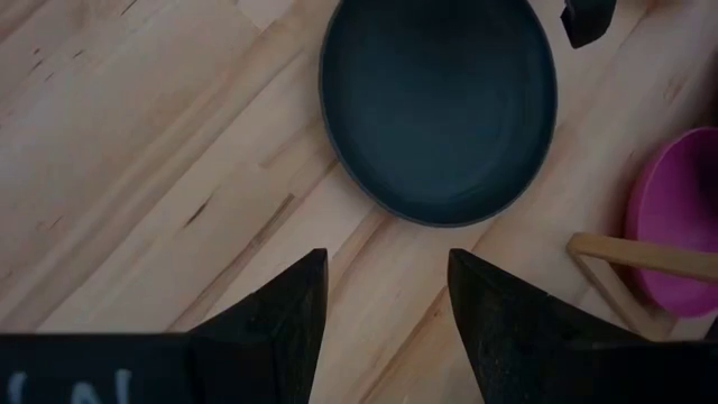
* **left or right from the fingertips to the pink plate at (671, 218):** Right.
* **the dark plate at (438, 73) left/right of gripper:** Right.
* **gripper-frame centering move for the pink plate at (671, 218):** Right by 32.1 centimetres and down by 8.9 centimetres.
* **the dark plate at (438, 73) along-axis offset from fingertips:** 20.2 centimetres.
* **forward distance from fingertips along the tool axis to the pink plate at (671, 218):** 26.2 centimetres.
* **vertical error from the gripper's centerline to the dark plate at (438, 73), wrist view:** Up by 5.6 centimetres.
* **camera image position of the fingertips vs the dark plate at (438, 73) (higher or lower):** Lower.
